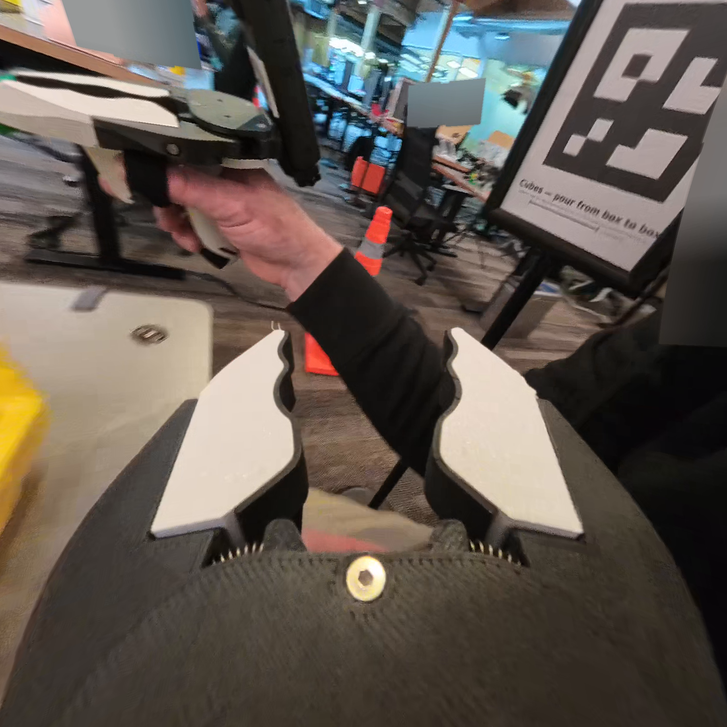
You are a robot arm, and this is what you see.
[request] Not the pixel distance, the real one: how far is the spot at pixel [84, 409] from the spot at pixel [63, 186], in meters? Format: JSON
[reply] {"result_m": 2.354}
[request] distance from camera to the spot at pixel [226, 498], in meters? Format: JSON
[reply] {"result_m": 0.066}
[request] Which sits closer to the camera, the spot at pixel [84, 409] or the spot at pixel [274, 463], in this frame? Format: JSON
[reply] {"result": "spot at pixel [274, 463]"}
